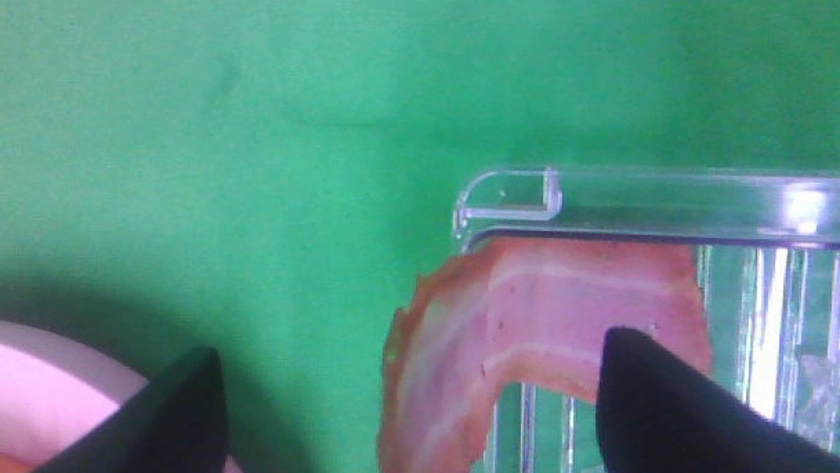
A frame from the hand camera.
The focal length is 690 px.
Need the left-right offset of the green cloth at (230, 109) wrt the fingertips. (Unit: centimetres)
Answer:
4.7 left
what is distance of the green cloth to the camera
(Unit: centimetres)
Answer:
20.2
